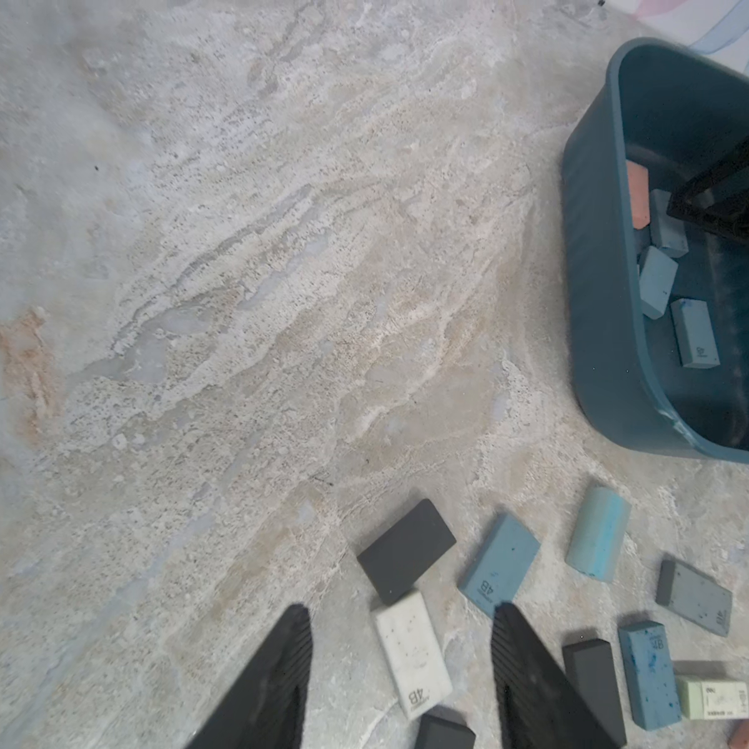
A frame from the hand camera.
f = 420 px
Input: Before the grasp: does the black eraser at (408,551) fit within a 1cm grip aperture? (yes/no)
Output: no
Input: Please tell me how long the black eraser at (408,551) is. Give it in centimeters. A rough figure will do. Reply in plain English.
Output: around 4cm
Input: How distant is the white eraser at (414,651) from the black eraser at (408,551) in centimeters? A rough figure will do. Reply in plain English.
Output: It comes to 4cm.
